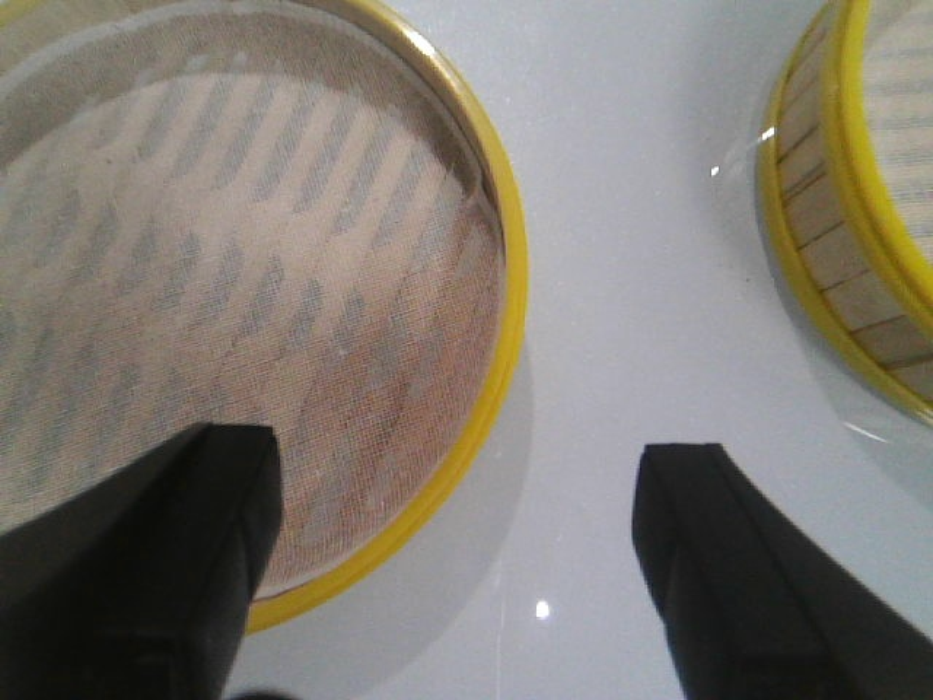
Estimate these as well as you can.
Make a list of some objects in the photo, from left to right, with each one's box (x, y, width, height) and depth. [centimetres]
round yellow-rimmed basket: [0, 0, 528, 631], 24.6 cm
round yellow-rimmed basket: [760, 0, 173, 423], 23.2 cm

